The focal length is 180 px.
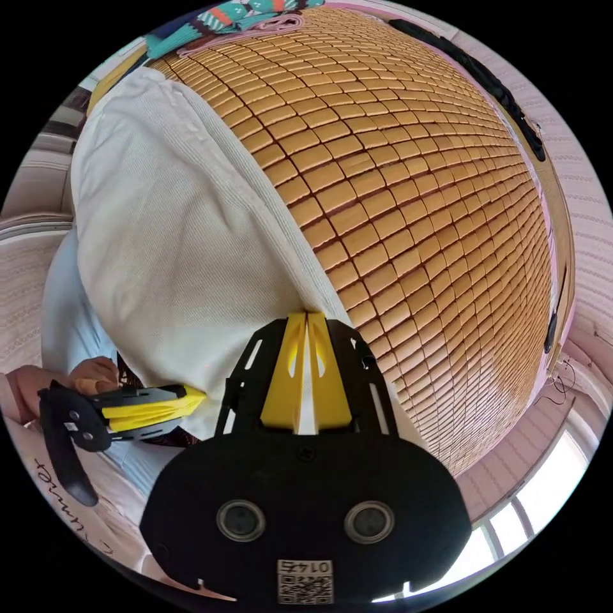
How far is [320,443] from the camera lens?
47 millimetres

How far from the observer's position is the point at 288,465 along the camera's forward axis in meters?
0.041

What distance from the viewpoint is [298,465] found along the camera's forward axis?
4.1cm

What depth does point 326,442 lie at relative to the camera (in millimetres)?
47
